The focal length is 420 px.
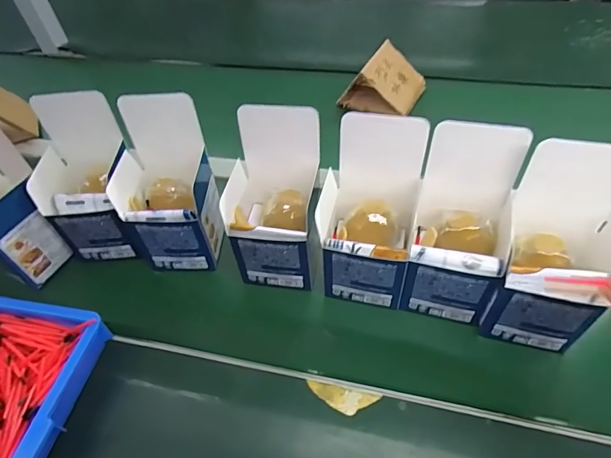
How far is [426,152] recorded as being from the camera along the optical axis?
1.289 ft

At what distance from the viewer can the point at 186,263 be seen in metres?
0.499

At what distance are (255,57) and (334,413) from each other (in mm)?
651

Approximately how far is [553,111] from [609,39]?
147mm

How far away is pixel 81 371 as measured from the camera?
0.395 meters

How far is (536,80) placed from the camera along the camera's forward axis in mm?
788

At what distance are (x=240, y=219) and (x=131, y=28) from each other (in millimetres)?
720

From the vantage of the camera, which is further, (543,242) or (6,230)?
(6,230)

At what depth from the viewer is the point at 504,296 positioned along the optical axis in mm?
378

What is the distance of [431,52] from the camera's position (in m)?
0.808

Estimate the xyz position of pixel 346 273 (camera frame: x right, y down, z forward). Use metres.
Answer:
(0.042, 0.045, 0.427)

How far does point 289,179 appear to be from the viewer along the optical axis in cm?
44.8

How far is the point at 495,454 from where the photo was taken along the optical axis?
360mm

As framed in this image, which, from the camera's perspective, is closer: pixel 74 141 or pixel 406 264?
pixel 406 264

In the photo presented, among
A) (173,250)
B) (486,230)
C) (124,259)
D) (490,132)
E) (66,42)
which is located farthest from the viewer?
(66,42)

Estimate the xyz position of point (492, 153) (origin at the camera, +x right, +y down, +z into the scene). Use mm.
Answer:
(169, -68, 380)

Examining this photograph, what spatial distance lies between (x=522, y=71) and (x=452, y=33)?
0.510 feet

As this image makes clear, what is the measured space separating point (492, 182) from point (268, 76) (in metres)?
0.516

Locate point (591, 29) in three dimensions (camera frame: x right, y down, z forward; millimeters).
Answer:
(532, -372, 784)

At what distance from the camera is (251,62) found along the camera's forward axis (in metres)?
0.781

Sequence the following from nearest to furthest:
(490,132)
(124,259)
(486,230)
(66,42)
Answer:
(490,132), (486,230), (124,259), (66,42)

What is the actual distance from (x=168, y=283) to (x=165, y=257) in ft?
0.158
